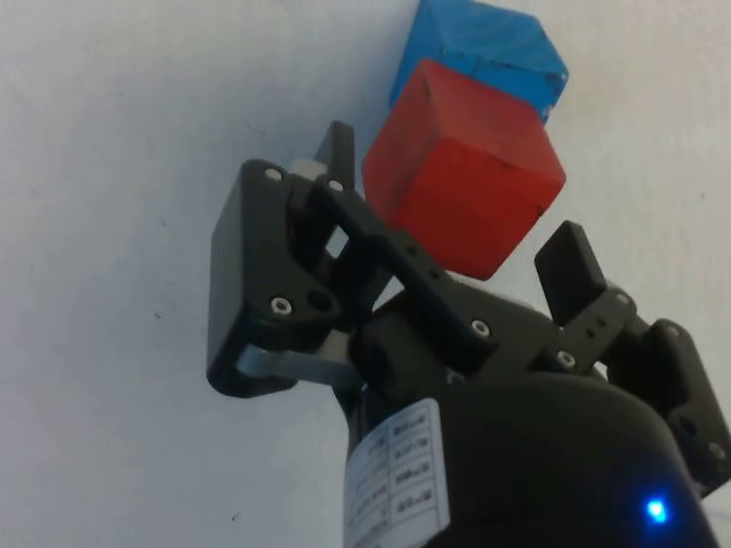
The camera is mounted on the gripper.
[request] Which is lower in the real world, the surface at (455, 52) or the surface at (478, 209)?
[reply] the surface at (455, 52)
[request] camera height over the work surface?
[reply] 0.273 metres
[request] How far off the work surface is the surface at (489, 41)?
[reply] 0.038 metres
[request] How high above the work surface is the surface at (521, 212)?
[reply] 0.101 metres
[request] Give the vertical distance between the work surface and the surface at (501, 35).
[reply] 0.033 metres
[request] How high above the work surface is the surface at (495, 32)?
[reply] 0.031 metres
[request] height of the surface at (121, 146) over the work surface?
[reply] 0.000 metres
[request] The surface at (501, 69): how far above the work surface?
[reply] 0.052 metres
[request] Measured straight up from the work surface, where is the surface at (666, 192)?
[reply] 0.000 metres
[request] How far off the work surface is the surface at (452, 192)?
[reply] 0.099 metres
